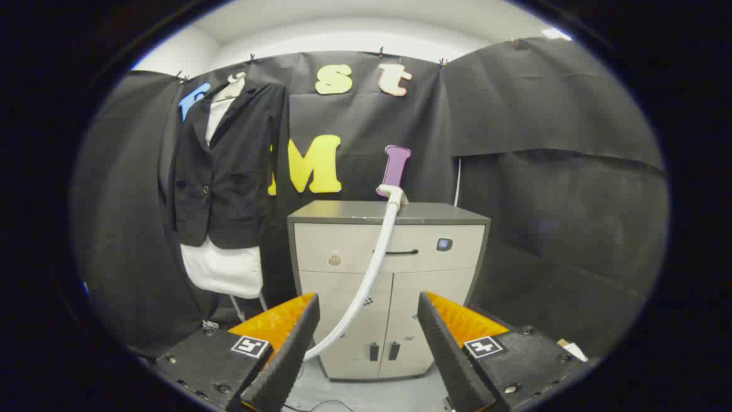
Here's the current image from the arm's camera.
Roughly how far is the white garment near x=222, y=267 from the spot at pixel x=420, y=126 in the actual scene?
106.2 cm

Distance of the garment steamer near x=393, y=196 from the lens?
52.3 cm

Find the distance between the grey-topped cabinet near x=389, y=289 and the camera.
49.5 cm

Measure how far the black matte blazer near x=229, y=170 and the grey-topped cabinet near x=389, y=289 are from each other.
59.1 cm

